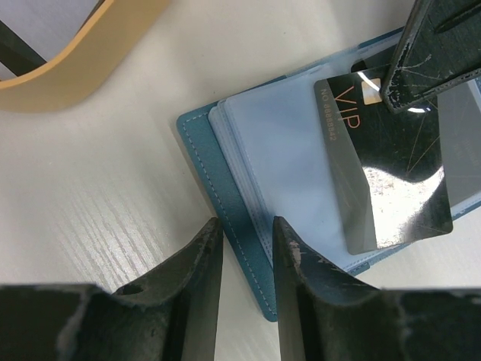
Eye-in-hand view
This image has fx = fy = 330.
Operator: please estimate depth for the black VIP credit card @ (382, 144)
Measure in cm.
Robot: Around 15.7 cm.
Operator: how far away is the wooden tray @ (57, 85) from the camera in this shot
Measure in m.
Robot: Around 0.116 m.
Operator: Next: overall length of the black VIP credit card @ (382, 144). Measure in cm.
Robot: Around 8.6 cm.
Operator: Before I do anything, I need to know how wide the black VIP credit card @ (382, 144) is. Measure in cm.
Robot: Around 5.6 cm.
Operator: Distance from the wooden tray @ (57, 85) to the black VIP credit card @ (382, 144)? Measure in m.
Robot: Around 0.139 m.
